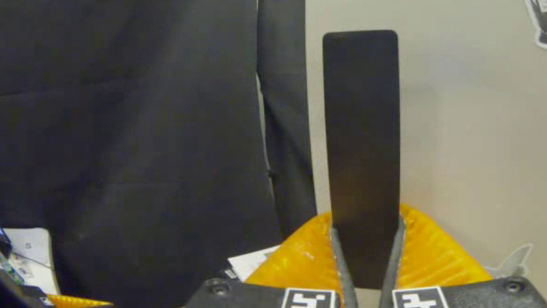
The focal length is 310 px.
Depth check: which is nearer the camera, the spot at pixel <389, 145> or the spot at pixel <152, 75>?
the spot at pixel <389, 145>

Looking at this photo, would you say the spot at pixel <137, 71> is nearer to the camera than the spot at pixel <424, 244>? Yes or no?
no

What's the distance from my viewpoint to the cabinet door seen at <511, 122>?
11 centimetres

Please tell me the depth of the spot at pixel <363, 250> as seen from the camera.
13 centimetres

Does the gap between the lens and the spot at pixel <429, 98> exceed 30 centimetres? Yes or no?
no

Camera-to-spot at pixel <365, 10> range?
15 centimetres

